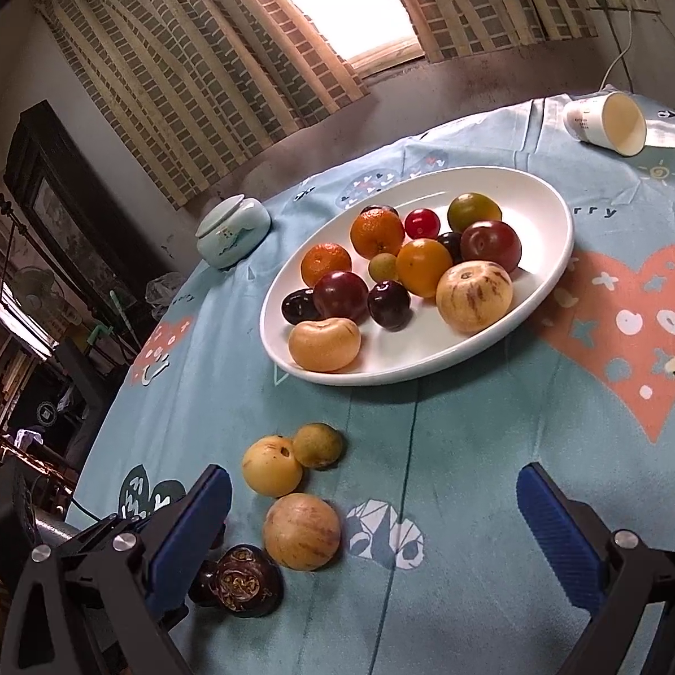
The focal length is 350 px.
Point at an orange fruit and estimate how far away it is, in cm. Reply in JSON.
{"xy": [423, 261], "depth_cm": 20.8}
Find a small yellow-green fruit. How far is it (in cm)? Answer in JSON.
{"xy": [272, 470], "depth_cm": 18.4}
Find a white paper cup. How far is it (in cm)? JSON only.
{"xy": [608, 121], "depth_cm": 21.8}
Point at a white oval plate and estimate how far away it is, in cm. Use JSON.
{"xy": [426, 345], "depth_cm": 21.4}
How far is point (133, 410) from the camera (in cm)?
38.8
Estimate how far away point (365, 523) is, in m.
0.167
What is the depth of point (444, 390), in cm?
19.4
